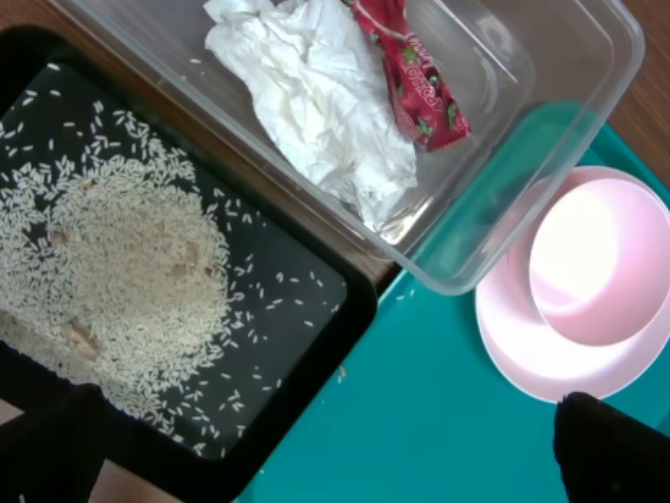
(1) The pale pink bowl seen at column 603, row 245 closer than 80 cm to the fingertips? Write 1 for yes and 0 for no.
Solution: 1
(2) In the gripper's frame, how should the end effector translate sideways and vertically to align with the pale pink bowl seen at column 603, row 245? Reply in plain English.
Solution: Move the gripper 22 cm right and 9 cm down.
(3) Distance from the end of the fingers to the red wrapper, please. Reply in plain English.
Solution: I'd put it at 23 cm.
